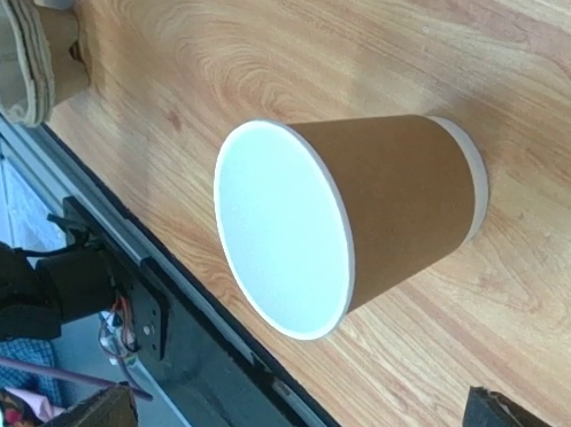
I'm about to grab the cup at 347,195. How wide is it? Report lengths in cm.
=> 7.3 cm
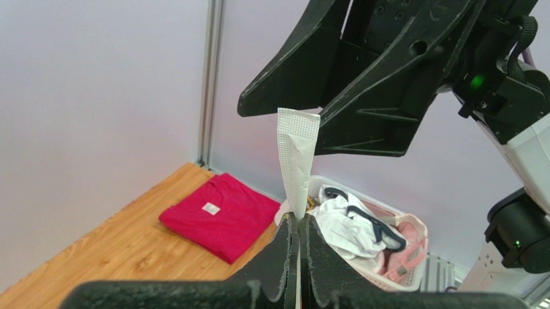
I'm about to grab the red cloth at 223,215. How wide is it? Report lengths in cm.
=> 21.9 cm
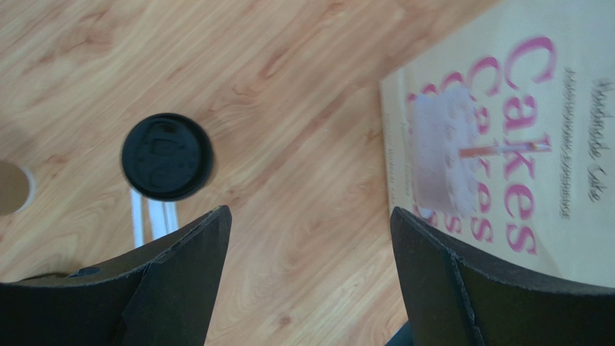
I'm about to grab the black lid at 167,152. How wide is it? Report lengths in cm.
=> 8.5 cm
